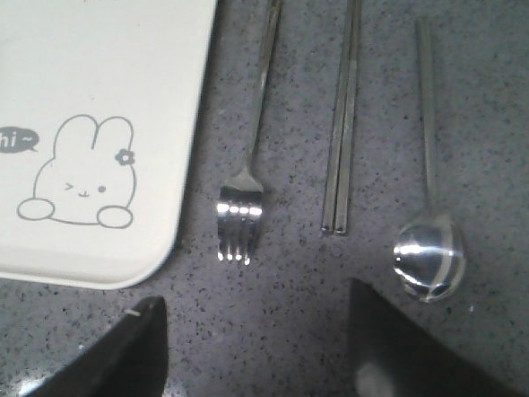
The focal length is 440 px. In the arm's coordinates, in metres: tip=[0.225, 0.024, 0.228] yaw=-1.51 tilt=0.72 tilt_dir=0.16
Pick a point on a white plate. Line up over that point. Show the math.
White plate: at (84, 89)
Going straight down, the gripper lands at: (281, 348)
Offset right in the image ≈ -0.121 m
Offset up in the image ≈ 0.160 m
Image right, in the arm's axes = (cos(yaw), sin(yaw)) = (cos(-1.51), sin(-1.51)) = (0.061, -0.998)
Image up, in the arm's axes = (-sin(yaw), cos(yaw)) = (0.998, 0.061)
Move = offset right × image right + offset up × image up = -0.121 × (0.061, -0.998) + 0.160 × (0.998, 0.061) = (0.152, 0.131) m
Goal = tip + move = (0.225, 0.024) + (0.152, 0.131) = (0.377, 0.155) m
Distance to move = √(0.152² + 0.131²) = 0.201 m
Already lined up (within 0.02 m)? 0.201 ≥ 0.02, so no
